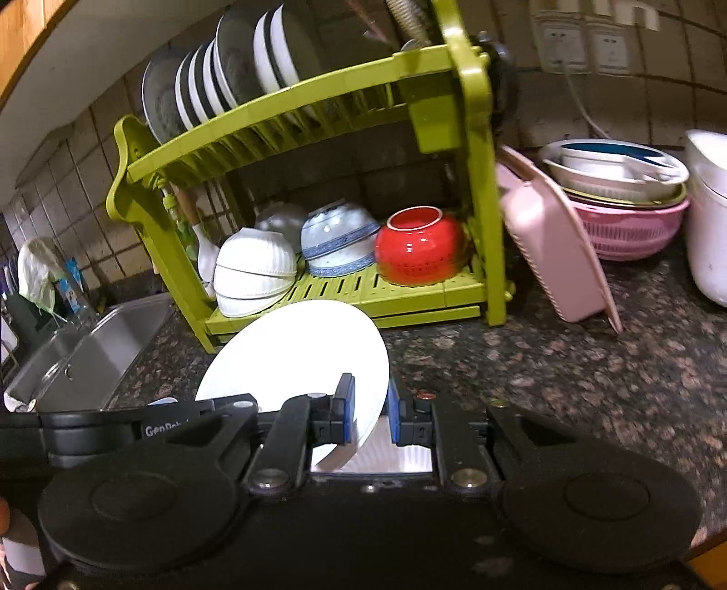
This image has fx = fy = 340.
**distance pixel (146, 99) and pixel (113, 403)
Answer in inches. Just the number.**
18.2

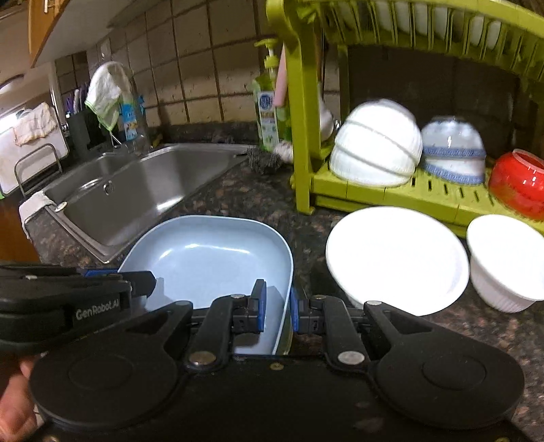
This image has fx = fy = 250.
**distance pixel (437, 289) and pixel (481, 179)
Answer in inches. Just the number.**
9.0

